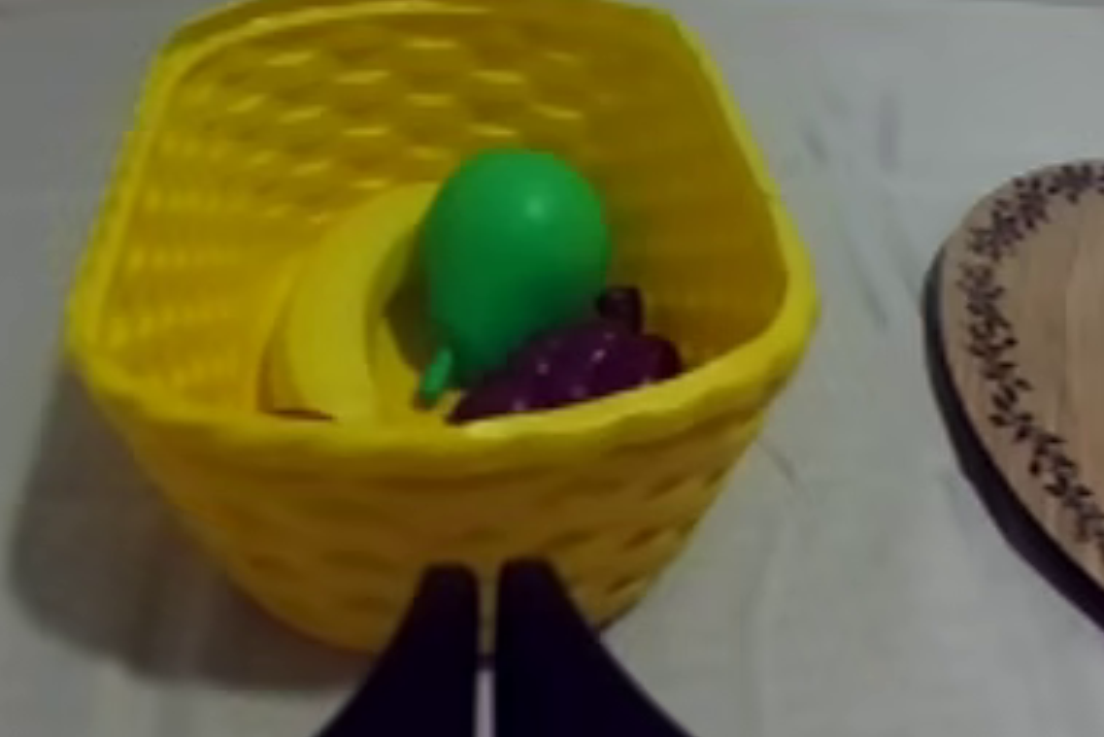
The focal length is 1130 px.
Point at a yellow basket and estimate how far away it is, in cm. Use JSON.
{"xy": [353, 502], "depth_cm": 23.4}
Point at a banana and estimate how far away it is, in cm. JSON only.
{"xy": [339, 307], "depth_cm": 38.7}
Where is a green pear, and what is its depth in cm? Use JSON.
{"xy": [511, 249], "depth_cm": 36.2}
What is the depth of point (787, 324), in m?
0.25
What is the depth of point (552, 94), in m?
0.41
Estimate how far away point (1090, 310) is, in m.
0.40
